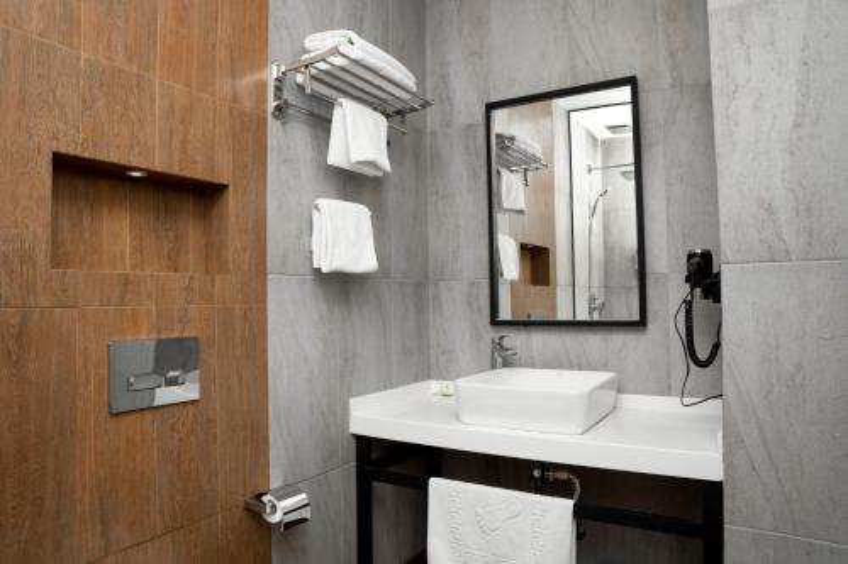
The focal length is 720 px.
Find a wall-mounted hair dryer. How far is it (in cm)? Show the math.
Location: (708, 292)
Opposite edges: (701, 249), (701, 366)
Span in pixels = 366 - 249 = 117 px
Actual span ≈ 33.2 cm
Depth = focal length · actual span / span in pixels = 720 · 33.2 / 117 = 204.3 cm
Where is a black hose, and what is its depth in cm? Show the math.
Location: (692, 339)
Opposite edges: (686, 300), (708, 366)
Span in pixels = √((708 - 686)² + (366 - 300)²) = 70 px
Actual span ≈ 20.2 cm
Depth = focal length · actual span / span in pixels = 720 · 20.2 / 70 = 207.8 cm
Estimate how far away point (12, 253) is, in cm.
150.5
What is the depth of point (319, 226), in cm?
213.1
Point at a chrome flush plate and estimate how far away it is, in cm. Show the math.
Location: (153, 373)
Opposite edges: (109, 383), (199, 361)
Span in pixels = √((199 - 109)² + (383 - 361)²) = 93 px
Actual span ≈ 22.4 cm
Depth = focal length · actual span / span in pixels = 720 · 22.4 / 93 = 173.4 cm
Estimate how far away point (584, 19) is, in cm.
243.9
